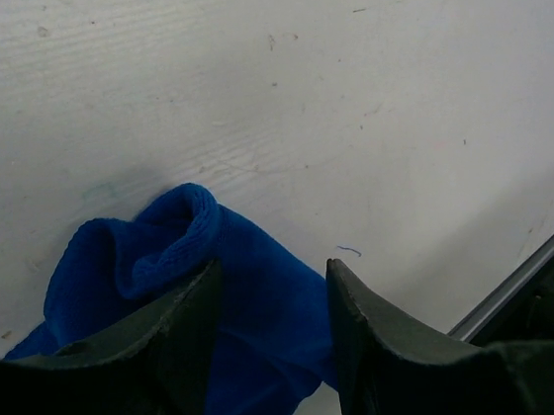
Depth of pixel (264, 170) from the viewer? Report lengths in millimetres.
approx. 202 millimetres

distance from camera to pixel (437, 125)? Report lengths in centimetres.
approx. 27.1 centimetres

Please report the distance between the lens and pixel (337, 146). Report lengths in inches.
approx. 8.9 inches

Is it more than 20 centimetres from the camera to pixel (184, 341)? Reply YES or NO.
NO

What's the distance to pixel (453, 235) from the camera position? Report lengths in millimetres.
approx. 311 millimetres

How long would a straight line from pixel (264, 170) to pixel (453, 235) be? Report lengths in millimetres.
approx. 192 millimetres

